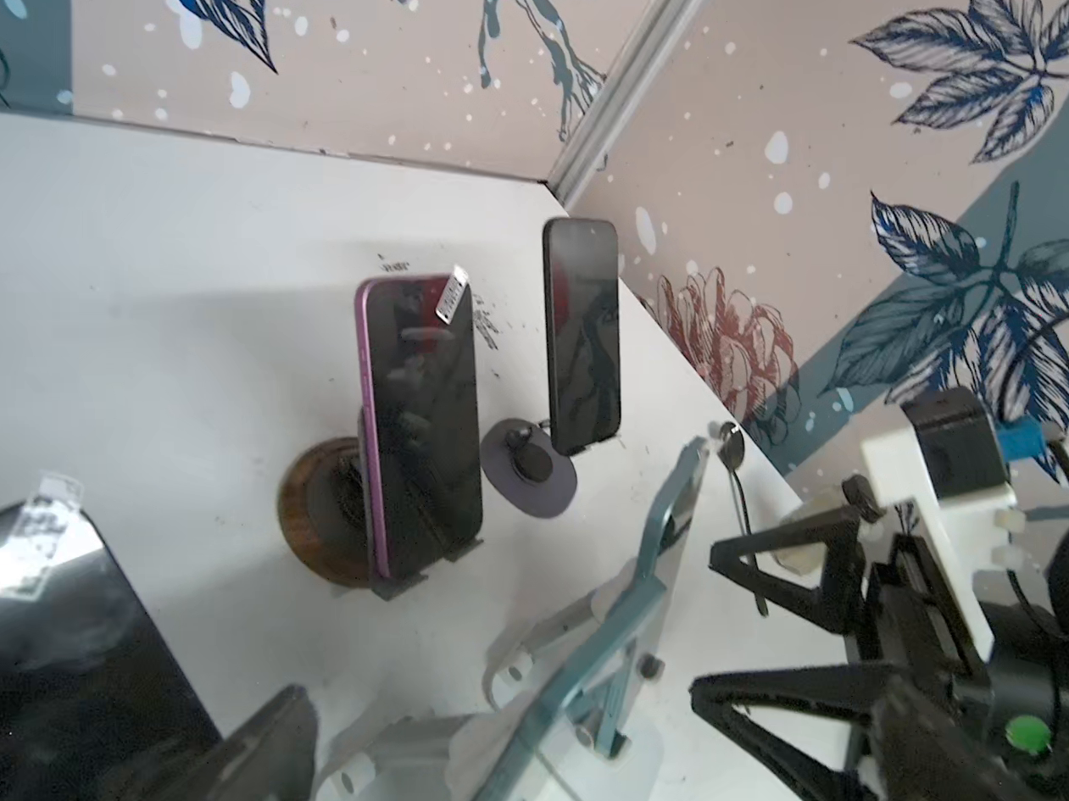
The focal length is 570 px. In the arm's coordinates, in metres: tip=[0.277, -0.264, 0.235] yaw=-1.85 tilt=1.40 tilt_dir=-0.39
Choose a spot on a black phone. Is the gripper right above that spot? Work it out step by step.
Black phone: at (583, 336)
Spot straight below the gripper: below the picture
Offset right in the picture ≈ 0.065 m
Offset up in the picture ≈ 0.282 m
Picture right, in the arm's axes = (cos(yaw), sin(yaw)) = (cos(-1.85), sin(-1.85)) = (-0.276, -0.961)
Picture up, in the arm's axes = (-sin(yaw), cos(yaw)) = (0.961, -0.276)
Move = offset right × picture right + offset up × picture up = 0.065 × (-0.276, -0.961) + 0.282 × (0.961, -0.276) = (0.253, -0.140) m
Goal = tip + move = (0.277, -0.264) + (0.253, -0.140) = (0.530, -0.404) m
Distance to move = √(0.253² + (-0.140)²) = 0.289 m
Lined up (within 0.02 m)? 0.289 ≥ 0.02, so no
